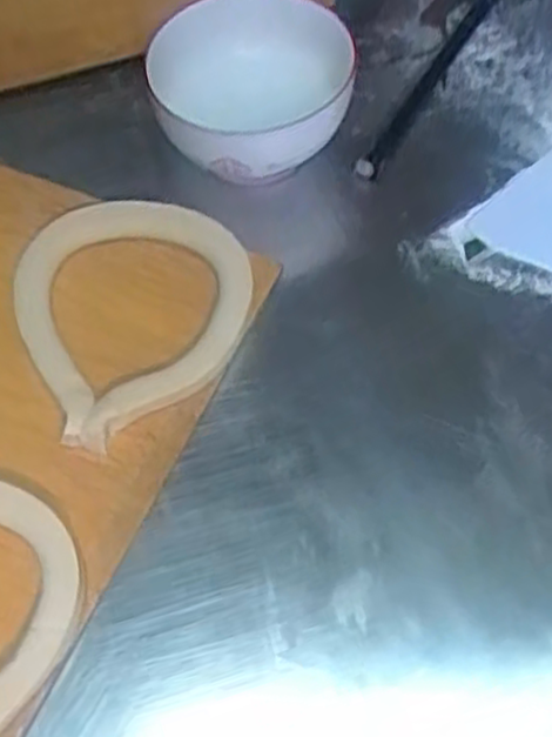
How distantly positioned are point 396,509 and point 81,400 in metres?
0.193

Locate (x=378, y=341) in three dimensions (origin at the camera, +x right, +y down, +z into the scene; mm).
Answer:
(64, -16, 571)

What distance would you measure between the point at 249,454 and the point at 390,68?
1.175 ft

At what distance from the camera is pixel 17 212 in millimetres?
621

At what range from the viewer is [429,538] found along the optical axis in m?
0.495

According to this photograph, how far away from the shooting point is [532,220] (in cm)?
62.7

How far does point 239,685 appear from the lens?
0.451 metres

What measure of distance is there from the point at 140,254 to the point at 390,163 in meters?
0.195

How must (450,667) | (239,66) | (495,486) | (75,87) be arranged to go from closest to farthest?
(450,667), (495,486), (239,66), (75,87)

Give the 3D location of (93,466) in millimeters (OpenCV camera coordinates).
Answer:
(-106, 57, 509)

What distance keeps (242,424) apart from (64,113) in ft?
1.049

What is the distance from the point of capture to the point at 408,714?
448 millimetres

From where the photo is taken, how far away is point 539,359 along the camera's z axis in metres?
0.561

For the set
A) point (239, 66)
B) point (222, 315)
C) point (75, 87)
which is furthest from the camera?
point (75, 87)

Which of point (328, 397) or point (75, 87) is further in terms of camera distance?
point (75, 87)

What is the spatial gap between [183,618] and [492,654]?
164 millimetres

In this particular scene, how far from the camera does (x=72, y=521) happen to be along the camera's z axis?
0.489 meters

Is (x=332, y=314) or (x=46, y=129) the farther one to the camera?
(x=46, y=129)

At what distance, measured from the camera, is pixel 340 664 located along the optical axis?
456 mm

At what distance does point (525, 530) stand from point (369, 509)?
0.088 meters

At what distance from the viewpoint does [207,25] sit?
64.5 centimetres

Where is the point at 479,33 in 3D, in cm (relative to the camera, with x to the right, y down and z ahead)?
(16.1, -26.4, 74.6)
